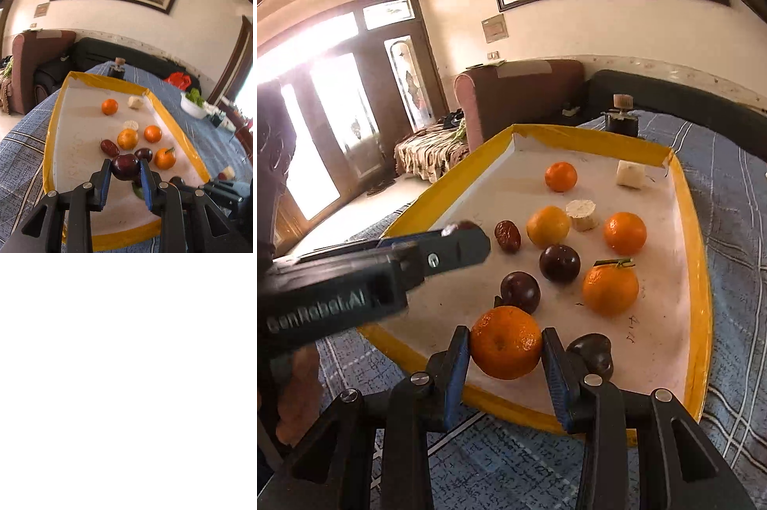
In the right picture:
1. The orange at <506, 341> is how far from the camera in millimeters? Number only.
102
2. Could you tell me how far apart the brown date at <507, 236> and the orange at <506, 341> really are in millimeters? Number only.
104
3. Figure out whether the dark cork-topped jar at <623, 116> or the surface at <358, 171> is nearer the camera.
dark cork-topped jar at <623, 116>
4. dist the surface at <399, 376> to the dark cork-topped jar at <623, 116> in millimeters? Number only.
442
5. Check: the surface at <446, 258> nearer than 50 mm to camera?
No.
